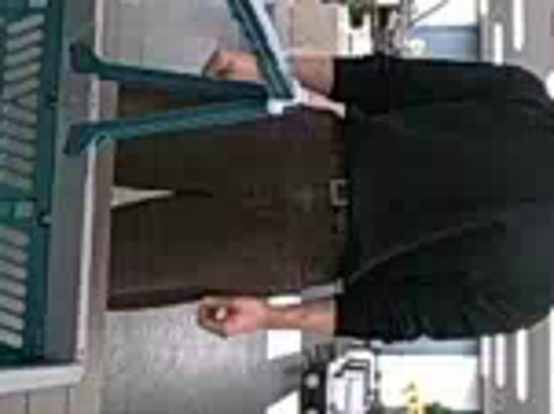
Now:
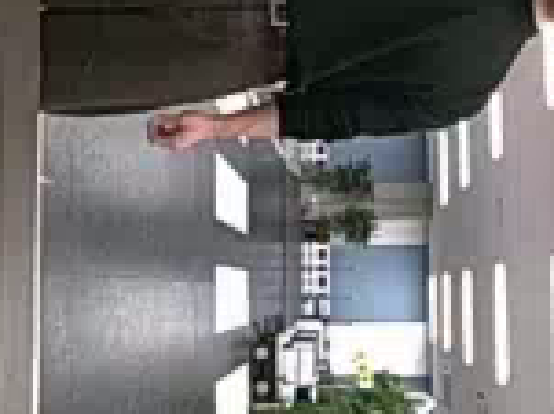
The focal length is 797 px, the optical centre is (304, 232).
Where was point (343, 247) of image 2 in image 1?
hidden
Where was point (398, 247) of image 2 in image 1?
hidden
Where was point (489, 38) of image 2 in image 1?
moved
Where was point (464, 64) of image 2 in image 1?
moved
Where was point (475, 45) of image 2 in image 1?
moved
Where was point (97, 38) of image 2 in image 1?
moved
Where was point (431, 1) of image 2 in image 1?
moved
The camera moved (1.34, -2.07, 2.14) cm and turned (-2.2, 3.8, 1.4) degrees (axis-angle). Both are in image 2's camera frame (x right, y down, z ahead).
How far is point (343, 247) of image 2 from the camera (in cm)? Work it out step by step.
Same point in image 1: hidden, so can't triangulate
Depth: about 954.1 cm
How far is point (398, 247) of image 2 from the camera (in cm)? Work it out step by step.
Same point in image 1: hidden, so can't triangulate
Depth: about 965.4 cm
